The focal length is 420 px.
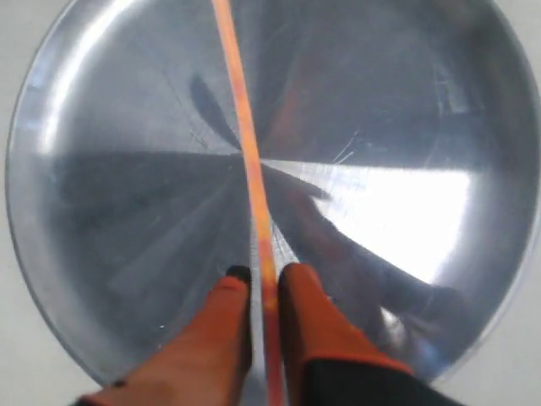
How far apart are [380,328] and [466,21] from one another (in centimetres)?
14.8

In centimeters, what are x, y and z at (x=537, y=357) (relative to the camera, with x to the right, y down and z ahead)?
(11.6, 7.5, 18.2)

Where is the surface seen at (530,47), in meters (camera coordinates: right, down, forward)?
(0.120, -0.063, 0.194)

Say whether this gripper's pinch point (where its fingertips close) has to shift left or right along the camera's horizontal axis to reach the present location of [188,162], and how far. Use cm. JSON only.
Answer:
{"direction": "left", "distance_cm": 4.3}

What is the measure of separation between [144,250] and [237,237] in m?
0.052

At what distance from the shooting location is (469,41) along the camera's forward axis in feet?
0.638

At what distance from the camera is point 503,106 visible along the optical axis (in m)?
0.188

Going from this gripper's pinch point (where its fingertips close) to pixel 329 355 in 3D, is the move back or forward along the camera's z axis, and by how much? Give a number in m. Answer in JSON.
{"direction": "back", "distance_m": 0.047}

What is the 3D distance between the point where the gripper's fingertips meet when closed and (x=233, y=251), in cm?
9.6

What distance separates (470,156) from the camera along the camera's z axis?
19.1cm

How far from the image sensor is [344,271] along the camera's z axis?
200mm

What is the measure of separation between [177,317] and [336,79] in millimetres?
147

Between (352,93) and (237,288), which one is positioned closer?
(237,288)

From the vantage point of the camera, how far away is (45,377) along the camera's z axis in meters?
0.230

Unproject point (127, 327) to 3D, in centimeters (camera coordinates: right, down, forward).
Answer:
(-7.4, 7.4, 21.9)

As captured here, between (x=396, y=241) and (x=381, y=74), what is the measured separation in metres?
0.081

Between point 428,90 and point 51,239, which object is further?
point 51,239

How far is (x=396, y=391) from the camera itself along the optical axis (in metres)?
0.062

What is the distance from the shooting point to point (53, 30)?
8.91 inches

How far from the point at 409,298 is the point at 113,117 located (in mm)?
179

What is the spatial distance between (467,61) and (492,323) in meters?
0.118

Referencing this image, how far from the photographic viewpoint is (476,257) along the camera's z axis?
0.186 metres

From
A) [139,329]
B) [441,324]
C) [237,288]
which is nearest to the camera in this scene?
[237,288]

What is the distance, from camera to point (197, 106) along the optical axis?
0.225 m

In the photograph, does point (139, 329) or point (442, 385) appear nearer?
point (442, 385)

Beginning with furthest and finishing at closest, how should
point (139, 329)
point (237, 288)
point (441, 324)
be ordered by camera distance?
point (139, 329) > point (441, 324) > point (237, 288)

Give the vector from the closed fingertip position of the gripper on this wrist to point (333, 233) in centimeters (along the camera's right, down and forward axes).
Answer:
(3.2, -0.9, 8.2)
